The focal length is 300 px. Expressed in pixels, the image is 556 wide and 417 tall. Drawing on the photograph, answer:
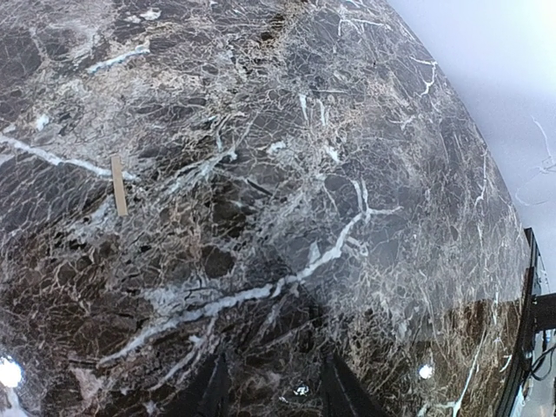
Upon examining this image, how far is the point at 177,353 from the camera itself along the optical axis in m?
0.12

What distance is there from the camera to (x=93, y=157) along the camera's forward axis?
0.13 meters

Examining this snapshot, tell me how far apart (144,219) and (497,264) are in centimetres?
41.3

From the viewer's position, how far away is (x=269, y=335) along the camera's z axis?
0.14 meters

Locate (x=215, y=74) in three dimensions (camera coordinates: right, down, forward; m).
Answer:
(-0.035, -0.087, 0.177)

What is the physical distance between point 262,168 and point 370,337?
129 mm

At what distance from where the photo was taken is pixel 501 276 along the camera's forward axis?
31.6 centimetres

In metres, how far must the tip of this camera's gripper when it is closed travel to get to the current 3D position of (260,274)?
0.06

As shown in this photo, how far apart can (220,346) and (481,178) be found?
1.364ft

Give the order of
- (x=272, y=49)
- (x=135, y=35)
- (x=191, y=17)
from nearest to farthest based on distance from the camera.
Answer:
(x=135, y=35), (x=191, y=17), (x=272, y=49)

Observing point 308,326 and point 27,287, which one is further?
point 308,326

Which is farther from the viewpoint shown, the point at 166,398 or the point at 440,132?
the point at 440,132

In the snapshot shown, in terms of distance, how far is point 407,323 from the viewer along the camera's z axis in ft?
0.64

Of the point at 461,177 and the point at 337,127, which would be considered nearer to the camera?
the point at 337,127

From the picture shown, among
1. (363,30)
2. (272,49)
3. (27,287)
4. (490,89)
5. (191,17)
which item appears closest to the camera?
(27,287)

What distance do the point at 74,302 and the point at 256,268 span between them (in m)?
0.09

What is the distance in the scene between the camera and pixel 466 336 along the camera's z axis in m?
0.23

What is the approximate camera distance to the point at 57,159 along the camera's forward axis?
0.383 ft

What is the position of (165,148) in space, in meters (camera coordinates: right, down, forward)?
(-0.055, -0.032, 0.147)

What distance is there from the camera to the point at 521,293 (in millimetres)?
357

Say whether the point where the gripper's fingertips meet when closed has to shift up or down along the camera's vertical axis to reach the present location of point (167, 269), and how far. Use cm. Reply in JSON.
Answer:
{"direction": "up", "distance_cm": 2.6}

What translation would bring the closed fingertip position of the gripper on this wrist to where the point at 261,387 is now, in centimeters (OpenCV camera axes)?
(-0.7, 3.6, 4.1)

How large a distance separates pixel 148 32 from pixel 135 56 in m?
0.03

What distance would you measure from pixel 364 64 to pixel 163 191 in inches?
9.67

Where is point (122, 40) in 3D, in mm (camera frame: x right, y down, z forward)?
(-93, -106, 150)

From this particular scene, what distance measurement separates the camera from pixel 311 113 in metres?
0.21

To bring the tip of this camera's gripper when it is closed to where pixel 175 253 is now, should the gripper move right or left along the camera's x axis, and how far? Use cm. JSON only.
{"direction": "left", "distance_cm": 4.7}
